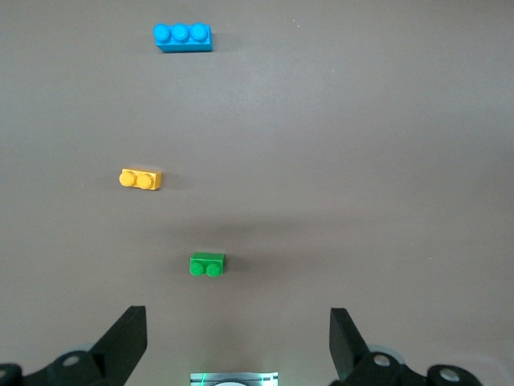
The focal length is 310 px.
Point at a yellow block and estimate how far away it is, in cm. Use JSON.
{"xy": [140, 178], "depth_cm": 56.6}
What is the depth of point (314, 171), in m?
0.617
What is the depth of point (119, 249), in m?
0.638
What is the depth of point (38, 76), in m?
0.576
